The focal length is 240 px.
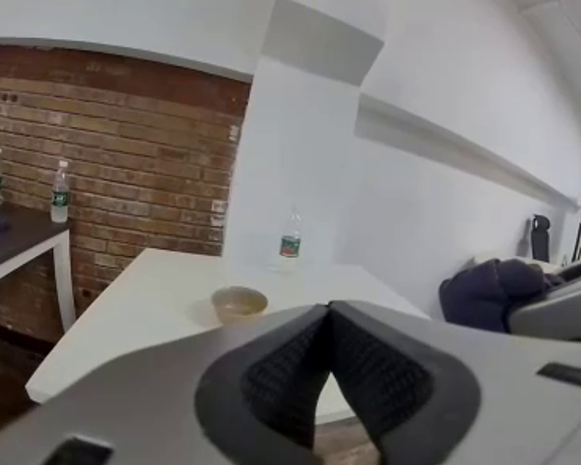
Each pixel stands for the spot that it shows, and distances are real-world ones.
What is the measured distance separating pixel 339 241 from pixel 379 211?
0.258 meters

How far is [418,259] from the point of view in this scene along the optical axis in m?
1.303

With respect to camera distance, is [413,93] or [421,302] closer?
[413,93]

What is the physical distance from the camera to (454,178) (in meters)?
1.244

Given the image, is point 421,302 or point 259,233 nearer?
point 259,233

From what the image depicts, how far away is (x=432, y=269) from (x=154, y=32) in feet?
6.035

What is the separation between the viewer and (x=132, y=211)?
85.3 centimetres

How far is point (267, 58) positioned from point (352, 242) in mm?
884

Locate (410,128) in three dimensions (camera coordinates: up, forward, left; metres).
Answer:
(0.542, 1.067, -0.634)

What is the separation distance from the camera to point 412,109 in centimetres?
88.7

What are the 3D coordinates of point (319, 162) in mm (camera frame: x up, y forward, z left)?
(249, 811, -103)

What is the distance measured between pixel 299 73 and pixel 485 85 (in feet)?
4.156

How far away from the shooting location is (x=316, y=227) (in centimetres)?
86.9

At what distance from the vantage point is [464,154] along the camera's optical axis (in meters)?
1.225

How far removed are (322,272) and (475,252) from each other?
140.4cm

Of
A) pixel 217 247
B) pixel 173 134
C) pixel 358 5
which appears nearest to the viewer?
pixel 358 5

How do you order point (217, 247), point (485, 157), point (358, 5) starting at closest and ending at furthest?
point (358, 5), point (217, 247), point (485, 157)

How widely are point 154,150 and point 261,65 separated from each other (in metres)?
0.513

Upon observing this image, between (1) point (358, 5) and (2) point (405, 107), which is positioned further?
(2) point (405, 107)

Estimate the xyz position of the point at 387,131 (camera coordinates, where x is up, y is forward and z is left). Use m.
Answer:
(0.497, 1.037, -0.479)

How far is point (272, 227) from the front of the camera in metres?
0.825

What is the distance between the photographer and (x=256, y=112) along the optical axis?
0.712 m

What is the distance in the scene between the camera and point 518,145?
1.205m
